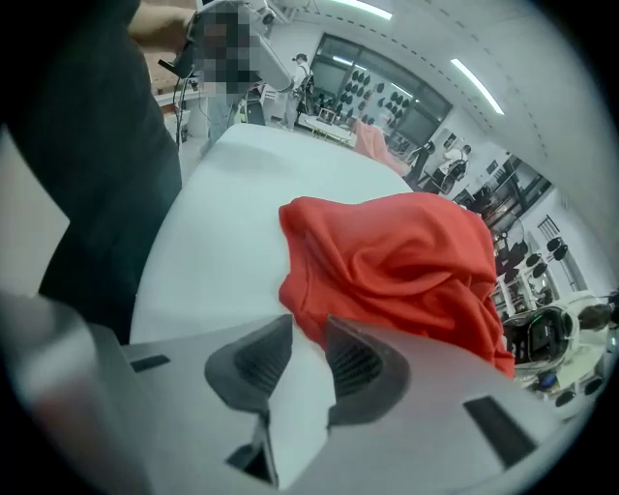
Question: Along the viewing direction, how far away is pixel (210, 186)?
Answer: Somewhere near 0.169 m.

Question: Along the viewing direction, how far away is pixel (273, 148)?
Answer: Somewhere near 0.287 m.

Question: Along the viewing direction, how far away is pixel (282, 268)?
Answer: Somewhere near 0.138 m.

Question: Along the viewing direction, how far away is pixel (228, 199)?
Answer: Somewhere near 0.166 m.

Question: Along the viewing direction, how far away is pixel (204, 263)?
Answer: Somewhere near 0.116 m.

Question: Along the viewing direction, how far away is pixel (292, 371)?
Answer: Somewhere near 0.091 m.

